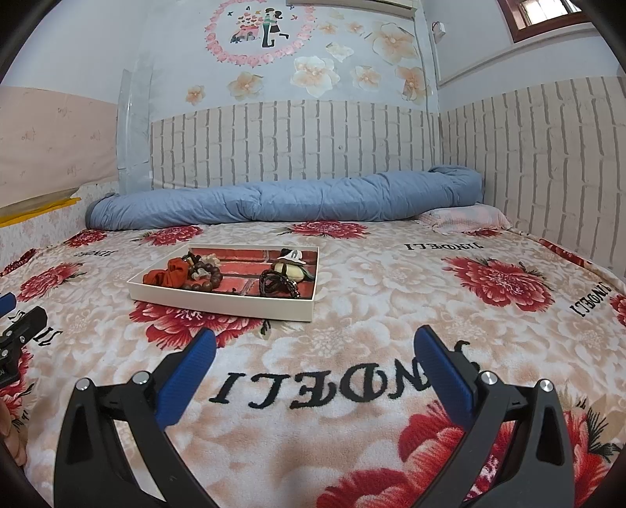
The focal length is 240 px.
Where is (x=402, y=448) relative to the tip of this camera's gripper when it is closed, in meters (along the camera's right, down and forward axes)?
(0.066, 0.110, 0.001)

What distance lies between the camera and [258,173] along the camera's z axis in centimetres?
128.7

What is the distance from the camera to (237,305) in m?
0.320

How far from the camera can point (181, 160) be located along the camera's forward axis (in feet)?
3.996

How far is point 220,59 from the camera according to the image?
1018mm

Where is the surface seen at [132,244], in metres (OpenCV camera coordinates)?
(-0.643, -0.043, 0.674)

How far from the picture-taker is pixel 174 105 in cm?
109.0

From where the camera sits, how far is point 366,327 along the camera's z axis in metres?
0.297

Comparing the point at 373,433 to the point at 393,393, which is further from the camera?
the point at 393,393

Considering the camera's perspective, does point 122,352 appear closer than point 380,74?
Yes

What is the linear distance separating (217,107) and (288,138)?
0.482 metres

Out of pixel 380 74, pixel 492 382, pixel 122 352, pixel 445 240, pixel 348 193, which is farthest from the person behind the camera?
pixel 380 74

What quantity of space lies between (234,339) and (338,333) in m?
0.132

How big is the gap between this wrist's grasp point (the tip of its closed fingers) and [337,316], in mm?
206

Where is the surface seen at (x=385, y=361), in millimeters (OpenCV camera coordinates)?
(78, 113, 234)

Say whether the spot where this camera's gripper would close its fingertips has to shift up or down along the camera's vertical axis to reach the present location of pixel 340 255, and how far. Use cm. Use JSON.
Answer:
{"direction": "up", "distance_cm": 3.9}

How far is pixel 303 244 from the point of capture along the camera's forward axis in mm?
639

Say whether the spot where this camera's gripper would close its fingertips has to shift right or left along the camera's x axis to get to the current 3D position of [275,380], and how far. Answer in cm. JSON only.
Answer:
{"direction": "left", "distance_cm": 4.0}

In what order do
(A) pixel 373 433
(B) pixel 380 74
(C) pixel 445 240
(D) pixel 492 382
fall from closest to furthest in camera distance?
(D) pixel 492 382
(A) pixel 373 433
(C) pixel 445 240
(B) pixel 380 74

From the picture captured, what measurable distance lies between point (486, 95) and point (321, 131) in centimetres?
93.3

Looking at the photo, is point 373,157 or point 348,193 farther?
point 373,157

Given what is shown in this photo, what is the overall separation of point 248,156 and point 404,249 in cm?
104.1

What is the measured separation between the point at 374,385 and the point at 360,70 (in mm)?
1539

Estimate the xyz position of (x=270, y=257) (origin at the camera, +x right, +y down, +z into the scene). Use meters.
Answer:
(-0.099, 0.002, 0.545)

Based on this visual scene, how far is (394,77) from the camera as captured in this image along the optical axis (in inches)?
43.90

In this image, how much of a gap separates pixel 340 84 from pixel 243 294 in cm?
132.3

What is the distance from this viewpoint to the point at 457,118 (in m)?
1.023
